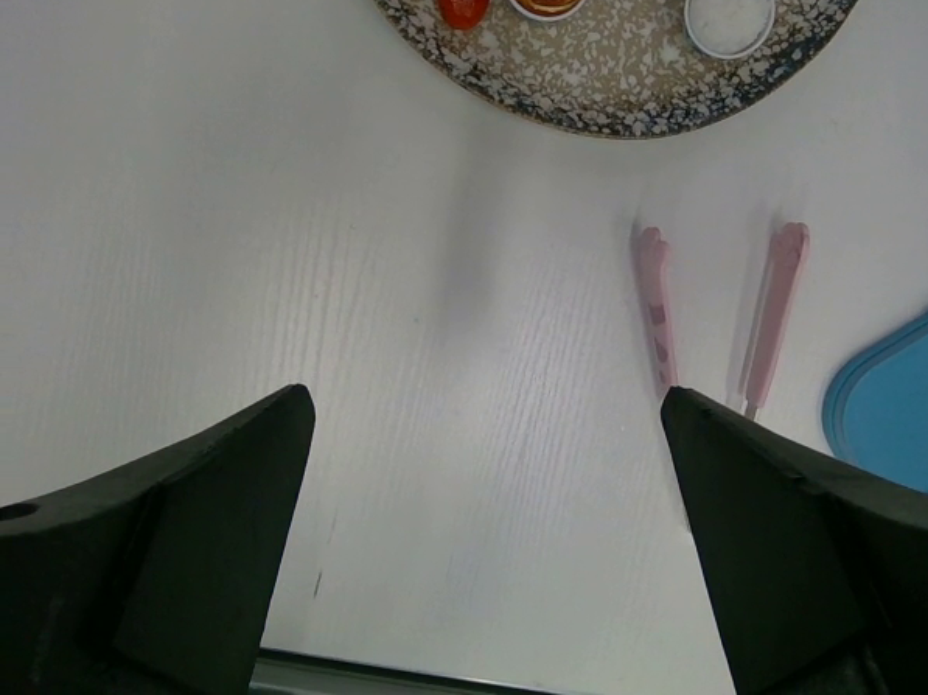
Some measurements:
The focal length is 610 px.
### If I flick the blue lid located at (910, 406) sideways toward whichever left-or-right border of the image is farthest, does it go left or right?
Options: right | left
left

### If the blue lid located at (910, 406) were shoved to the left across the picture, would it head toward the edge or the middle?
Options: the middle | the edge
the middle

